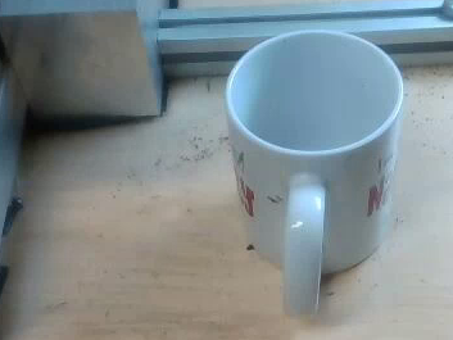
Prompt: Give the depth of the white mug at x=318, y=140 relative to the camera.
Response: 427 mm

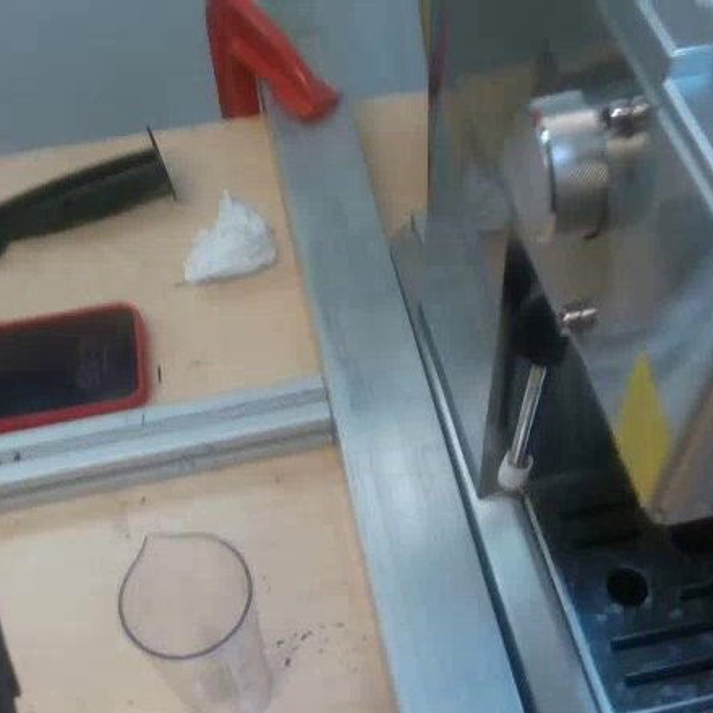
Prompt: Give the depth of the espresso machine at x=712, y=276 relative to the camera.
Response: 206 mm

